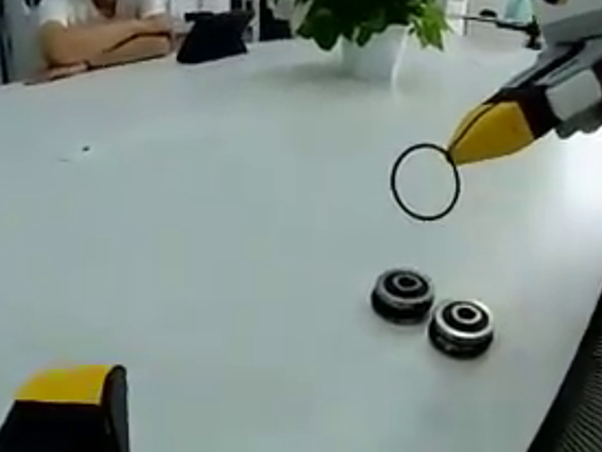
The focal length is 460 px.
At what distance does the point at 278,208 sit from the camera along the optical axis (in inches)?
17.81

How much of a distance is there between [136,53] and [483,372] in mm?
1138

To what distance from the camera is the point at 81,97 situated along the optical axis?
80.8 cm

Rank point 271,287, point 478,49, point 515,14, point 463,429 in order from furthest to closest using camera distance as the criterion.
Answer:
point 515,14, point 478,49, point 271,287, point 463,429

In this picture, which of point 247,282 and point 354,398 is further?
point 247,282

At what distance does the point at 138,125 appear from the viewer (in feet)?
2.186

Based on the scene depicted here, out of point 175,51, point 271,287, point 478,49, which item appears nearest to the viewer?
point 271,287

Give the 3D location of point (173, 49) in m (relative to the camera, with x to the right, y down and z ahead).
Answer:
(-0.383, -0.481, 1.219)

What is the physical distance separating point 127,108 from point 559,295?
0.703 metres

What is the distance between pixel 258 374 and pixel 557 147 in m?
0.577

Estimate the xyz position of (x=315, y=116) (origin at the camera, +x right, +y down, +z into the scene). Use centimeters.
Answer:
(2.0, -17.1, 71.5)

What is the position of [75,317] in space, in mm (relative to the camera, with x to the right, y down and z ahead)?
(-168, 70, 307)

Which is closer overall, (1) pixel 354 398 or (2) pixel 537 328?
(1) pixel 354 398

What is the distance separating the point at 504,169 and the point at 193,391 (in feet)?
1.527

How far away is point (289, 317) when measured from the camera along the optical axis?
0.317 metres

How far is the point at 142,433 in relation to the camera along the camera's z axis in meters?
0.230

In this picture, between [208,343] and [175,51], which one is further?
[175,51]

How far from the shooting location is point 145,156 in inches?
22.10

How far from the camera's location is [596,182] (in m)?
0.511

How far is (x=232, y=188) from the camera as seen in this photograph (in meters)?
0.487

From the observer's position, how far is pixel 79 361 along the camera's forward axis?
0.889ft

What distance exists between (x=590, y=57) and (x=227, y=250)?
0.310m

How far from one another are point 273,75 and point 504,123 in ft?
2.669
